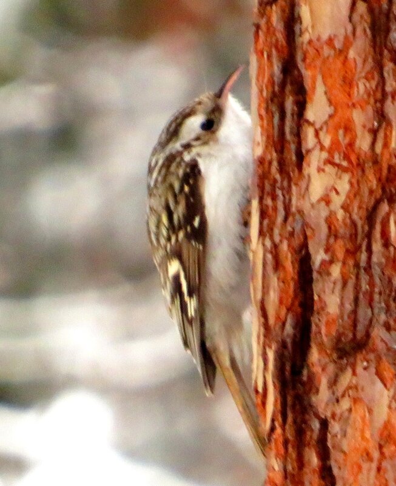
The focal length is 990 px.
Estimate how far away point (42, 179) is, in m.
0.365
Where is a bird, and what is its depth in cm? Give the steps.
Location: (207, 239)
Opposite edges: (195, 99), (259, 451)
Apparent size = sqrt((259 - 195)^2 + (451 - 99)^2) = 358 px
Physical size ≈ 11.2 cm
Depth = focal length * physical size / apparent size = 990 * 11.2 / 358 = 31.0 cm
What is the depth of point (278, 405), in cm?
23.3
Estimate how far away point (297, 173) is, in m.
0.229
